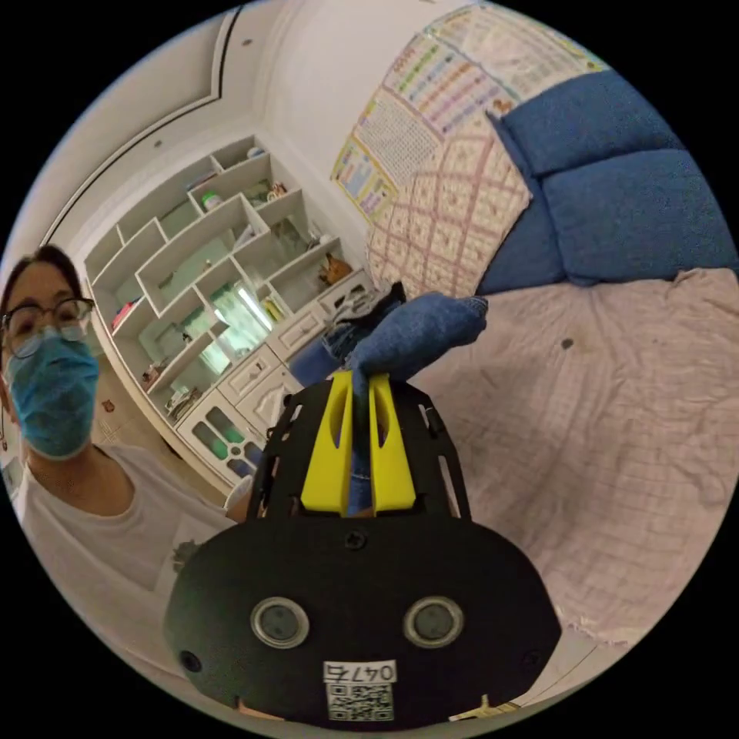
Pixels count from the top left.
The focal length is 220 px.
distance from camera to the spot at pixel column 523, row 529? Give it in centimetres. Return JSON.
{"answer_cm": 28.1}
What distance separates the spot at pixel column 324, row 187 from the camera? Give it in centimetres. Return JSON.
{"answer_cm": 211.6}
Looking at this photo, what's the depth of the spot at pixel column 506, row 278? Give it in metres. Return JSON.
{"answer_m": 0.915}
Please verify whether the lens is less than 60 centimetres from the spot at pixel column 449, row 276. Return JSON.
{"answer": false}
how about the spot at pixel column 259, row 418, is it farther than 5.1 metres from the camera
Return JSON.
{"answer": false}
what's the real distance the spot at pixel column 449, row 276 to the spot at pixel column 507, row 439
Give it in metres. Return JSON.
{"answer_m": 1.047}
